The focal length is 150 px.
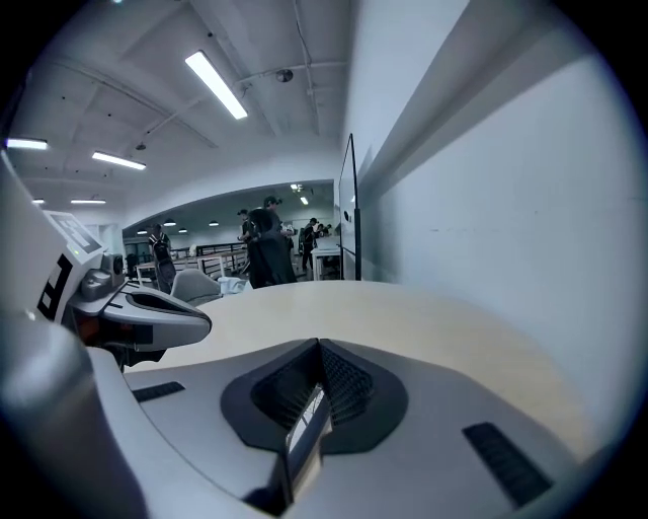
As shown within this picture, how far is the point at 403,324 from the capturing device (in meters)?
0.372

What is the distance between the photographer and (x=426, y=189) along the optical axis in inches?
25.95

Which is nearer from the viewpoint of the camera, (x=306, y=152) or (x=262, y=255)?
(x=262, y=255)

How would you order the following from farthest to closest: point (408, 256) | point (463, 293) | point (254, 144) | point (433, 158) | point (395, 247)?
point (254, 144), point (395, 247), point (408, 256), point (433, 158), point (463, 293)

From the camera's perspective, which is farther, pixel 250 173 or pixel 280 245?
pixel 250 173

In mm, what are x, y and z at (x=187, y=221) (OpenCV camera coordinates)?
(-4401, -1298, 3948)

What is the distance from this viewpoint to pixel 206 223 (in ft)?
13.236

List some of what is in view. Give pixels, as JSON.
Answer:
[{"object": "white wall", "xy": [506, 202]}]

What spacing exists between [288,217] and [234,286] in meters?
3.662

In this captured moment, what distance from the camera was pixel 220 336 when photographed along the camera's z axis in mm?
346

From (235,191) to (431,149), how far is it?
3.573 meters

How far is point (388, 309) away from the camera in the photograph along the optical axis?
1.544ft

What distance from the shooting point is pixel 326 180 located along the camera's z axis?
302.7 cm

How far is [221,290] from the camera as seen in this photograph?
1.352 metres

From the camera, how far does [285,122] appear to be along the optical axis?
7.670ft

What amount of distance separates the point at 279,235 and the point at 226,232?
435.6cm

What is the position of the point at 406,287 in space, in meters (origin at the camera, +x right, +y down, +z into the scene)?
(0.391, 0.122, 0.658)

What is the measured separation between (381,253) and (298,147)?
9.462ft
